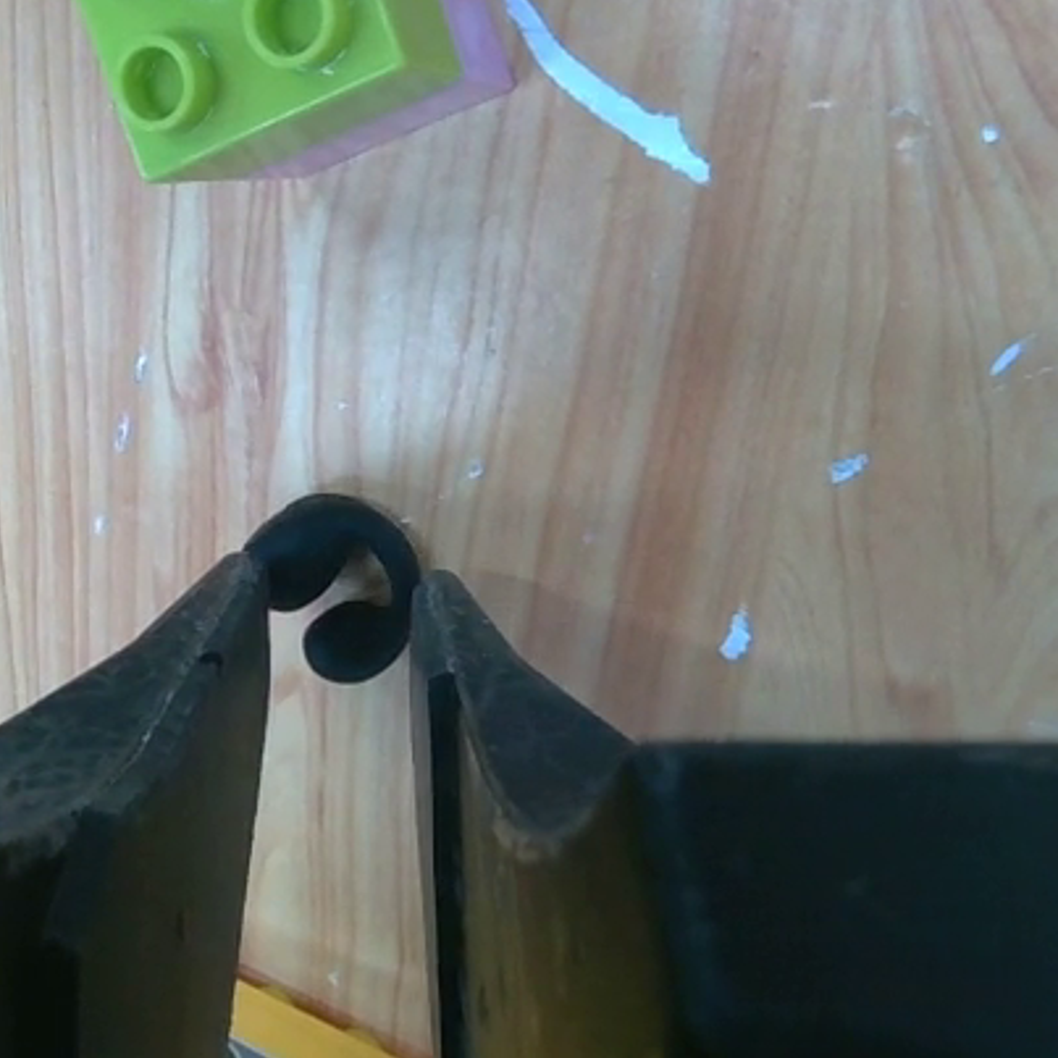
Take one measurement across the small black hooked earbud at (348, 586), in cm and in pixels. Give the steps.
Actual span: about 2.7 cm
Opposite edges: (295, 502), (395, 659)
Span in pixels = sqrt((395 - 295)^2 + (659 - 502)^2) = 186 px
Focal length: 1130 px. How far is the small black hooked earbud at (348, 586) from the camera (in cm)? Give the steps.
Distance from the camera = focal length * actual span / span in pixels = 1130 * 2.7 / 186 = 16.4 cm
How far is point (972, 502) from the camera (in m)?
0.131
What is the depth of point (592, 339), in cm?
14.3
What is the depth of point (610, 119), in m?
0.136
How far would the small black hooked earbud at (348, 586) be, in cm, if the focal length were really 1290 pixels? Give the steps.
Distance from the camera = focal length * actual span / span in pixels = 1290 * 2.7 / 186 = 18.7 cm
